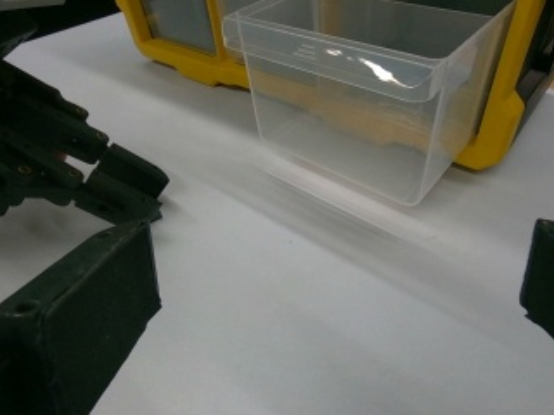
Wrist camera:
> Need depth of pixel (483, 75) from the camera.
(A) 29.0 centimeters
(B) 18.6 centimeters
B
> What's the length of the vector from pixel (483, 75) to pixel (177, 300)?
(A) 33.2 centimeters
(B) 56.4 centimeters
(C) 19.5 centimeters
C
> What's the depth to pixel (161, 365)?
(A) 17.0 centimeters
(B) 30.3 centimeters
A
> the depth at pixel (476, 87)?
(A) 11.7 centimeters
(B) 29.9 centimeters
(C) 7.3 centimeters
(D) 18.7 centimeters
D
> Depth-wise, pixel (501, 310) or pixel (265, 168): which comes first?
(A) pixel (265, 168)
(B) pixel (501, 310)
B
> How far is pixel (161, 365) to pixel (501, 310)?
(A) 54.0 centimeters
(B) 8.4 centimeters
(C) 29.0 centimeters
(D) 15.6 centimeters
D
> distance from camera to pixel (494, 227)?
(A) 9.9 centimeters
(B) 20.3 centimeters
B
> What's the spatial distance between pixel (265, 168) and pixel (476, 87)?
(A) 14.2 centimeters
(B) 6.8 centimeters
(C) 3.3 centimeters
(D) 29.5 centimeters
A
